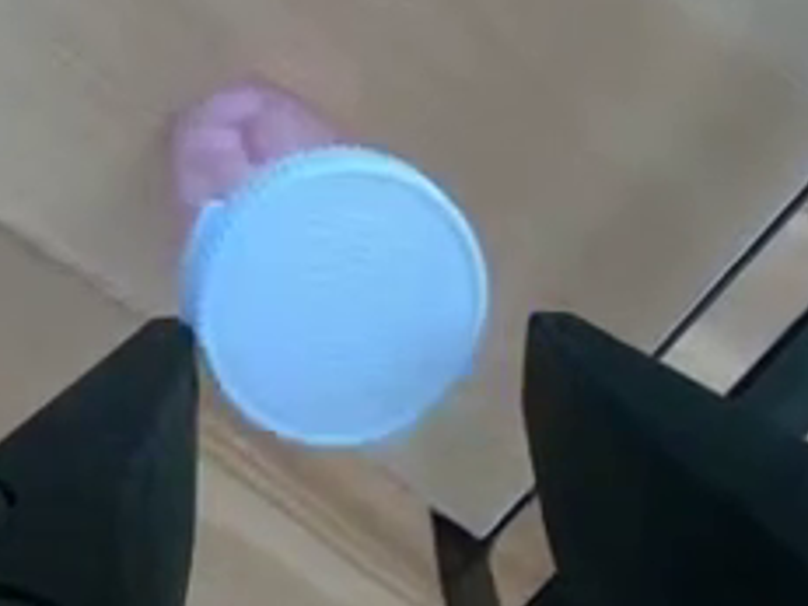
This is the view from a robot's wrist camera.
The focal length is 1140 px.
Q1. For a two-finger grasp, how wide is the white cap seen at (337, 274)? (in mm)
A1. 26 mm

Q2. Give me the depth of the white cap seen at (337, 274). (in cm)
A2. 10.0 cm

